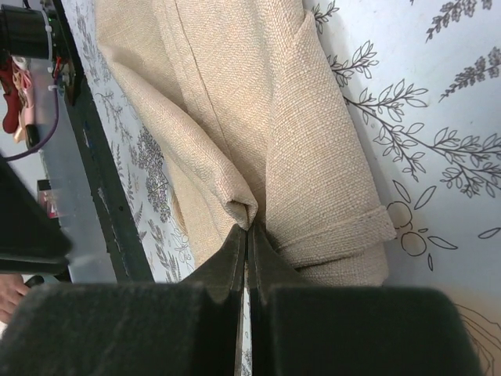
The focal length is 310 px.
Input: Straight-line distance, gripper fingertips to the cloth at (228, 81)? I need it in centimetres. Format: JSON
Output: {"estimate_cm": 7}
